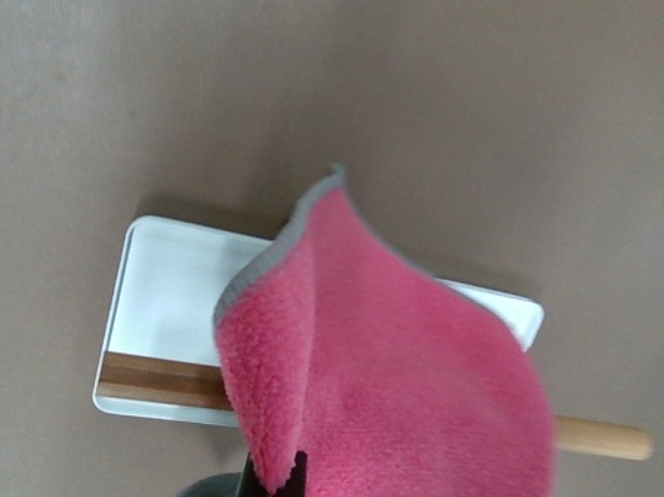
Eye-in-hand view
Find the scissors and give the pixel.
The camera can't see the scissors from here.
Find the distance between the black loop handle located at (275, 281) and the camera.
I can't answer that: there isn't a black loop handle in the photo.
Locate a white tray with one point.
(168, 293)
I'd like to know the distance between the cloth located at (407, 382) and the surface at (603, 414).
around 10.0 in
